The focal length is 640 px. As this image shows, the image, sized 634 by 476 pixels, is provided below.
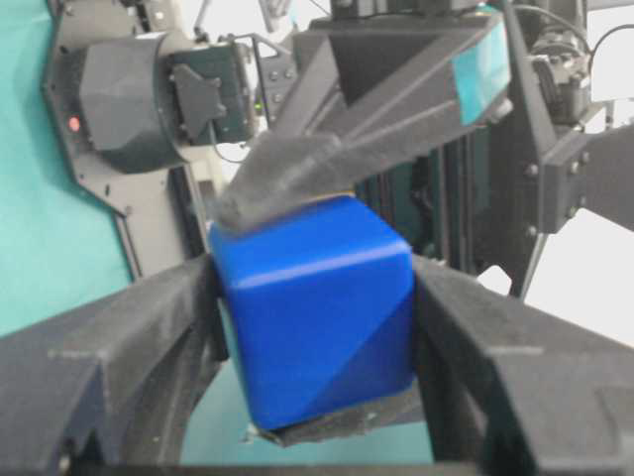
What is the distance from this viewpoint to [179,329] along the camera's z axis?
128mm

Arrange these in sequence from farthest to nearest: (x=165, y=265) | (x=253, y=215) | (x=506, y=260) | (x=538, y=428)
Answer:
(x=165, y=265) > (x=506, y=260) > (x=253, y=215) > (x=538, y=428)

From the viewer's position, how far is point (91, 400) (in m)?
0.088

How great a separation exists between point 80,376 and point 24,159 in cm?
46.7

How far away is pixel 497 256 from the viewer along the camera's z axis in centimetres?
23.7

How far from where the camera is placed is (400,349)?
0.444ft

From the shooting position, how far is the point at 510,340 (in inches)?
3.74

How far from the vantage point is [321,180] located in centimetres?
14.7

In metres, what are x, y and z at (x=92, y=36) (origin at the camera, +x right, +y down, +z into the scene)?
(-0.190, -0.184, 0.559)

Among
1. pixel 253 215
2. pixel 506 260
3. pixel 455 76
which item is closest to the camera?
pixel 253 215

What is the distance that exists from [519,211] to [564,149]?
0.026 metres

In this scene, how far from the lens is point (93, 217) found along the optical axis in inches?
22.94

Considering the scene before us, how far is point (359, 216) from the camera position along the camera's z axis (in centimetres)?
14.3

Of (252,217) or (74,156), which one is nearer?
(252,217)

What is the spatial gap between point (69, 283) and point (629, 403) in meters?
0.531

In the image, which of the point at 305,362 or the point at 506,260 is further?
the point at 506,260

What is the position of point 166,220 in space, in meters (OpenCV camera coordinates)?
(-0.157, -0.030, 0.696)

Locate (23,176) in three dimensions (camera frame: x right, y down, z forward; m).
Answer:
(-0.225, -0.056, 0.501)

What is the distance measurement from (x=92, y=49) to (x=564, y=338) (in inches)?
21.21

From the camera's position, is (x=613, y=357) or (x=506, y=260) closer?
(x=613, y=357)

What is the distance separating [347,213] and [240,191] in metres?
0.024

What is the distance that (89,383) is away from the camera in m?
0.087

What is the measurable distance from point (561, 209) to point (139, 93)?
0.406m
